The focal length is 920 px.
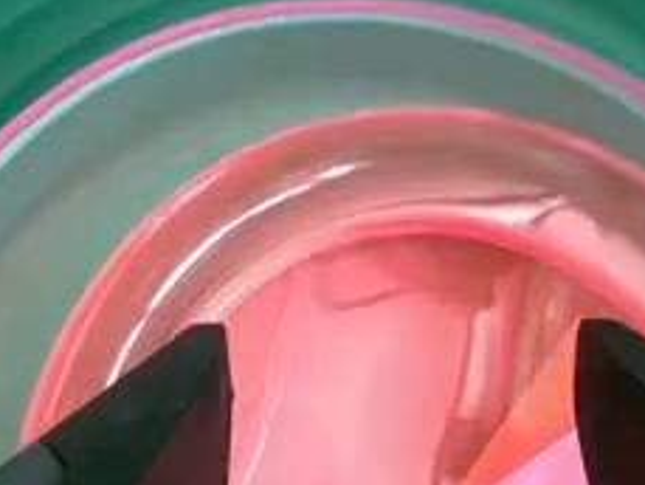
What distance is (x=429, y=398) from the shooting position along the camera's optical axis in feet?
0.581

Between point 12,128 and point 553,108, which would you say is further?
point 553,108

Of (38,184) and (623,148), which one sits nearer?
(38,184)

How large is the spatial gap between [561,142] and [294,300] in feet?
0.218

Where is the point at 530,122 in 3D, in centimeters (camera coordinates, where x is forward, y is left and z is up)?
(19.3, -4.4, 2.5)

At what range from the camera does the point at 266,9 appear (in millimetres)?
179

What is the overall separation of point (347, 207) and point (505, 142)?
1.46 inches

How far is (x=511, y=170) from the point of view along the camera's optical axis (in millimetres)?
193

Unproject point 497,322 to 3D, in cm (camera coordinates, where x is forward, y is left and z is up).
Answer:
(18.6, -3.5, -1.6)

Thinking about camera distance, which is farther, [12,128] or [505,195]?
[505,195]

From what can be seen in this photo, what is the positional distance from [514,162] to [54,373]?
102 millimetres

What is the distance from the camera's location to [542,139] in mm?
194

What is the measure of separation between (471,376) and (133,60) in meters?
0.088

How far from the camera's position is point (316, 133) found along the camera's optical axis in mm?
184

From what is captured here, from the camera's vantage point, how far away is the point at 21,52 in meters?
0.173

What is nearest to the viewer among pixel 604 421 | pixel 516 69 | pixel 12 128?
pixel 604 421

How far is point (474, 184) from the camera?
19.2 cm

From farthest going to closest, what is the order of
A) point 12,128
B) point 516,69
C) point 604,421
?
point 516,69 → point 12,128 → point 604,421

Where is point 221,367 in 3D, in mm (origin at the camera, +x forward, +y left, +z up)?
(98, 11, -13)

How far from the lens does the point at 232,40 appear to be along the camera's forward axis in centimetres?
17.5

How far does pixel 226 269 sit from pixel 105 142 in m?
0.033

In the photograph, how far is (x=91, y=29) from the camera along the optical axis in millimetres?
179
